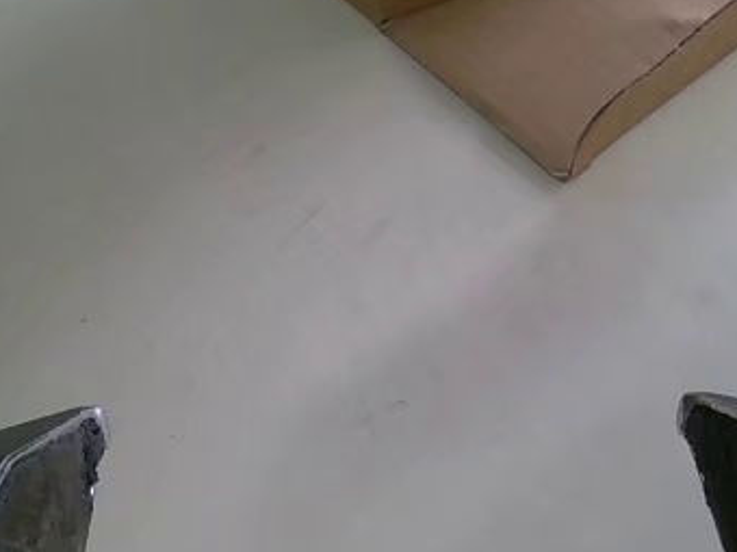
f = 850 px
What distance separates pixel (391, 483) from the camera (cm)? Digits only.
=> 14.8
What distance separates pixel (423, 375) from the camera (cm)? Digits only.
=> 15.9
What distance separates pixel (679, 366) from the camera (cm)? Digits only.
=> 14.6
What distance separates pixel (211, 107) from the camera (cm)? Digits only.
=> 21.5
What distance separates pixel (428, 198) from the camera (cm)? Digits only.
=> 18.2
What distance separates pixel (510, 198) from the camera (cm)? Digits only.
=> 17.6
